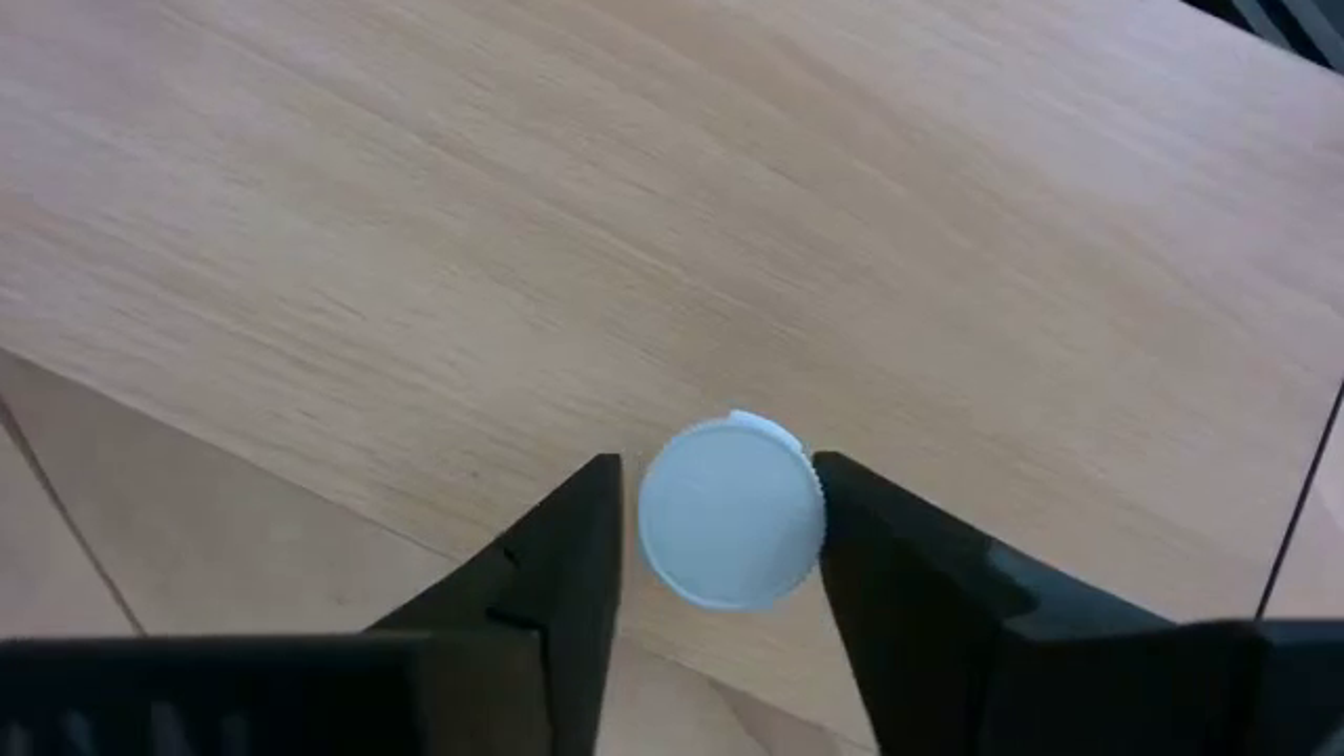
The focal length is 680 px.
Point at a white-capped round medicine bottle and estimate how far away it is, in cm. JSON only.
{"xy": [727, 515], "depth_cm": 9.5}
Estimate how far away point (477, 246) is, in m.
0.156
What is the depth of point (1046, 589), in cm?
6.5
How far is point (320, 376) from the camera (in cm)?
15.2
